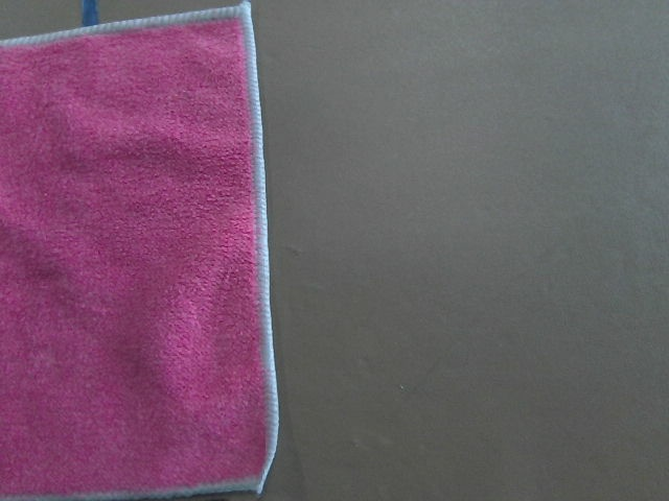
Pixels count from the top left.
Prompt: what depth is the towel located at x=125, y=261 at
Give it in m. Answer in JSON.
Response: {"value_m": 0.240}

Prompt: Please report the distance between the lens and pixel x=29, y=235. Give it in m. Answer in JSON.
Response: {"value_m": 0.247}

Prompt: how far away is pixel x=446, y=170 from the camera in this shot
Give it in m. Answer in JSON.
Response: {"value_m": 0.235}

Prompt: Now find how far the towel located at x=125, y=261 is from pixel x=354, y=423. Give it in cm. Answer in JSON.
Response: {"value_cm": 13.6}

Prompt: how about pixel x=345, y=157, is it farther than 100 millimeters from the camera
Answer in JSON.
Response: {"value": true}

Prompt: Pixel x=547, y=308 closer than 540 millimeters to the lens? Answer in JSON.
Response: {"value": true}

